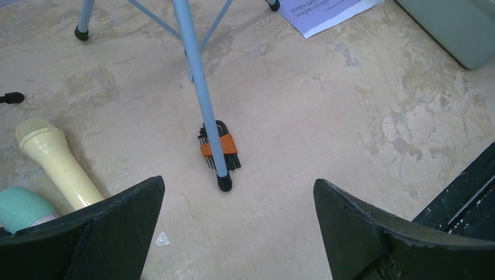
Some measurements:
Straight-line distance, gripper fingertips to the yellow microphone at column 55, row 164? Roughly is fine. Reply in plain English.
Looks like 29 cm.
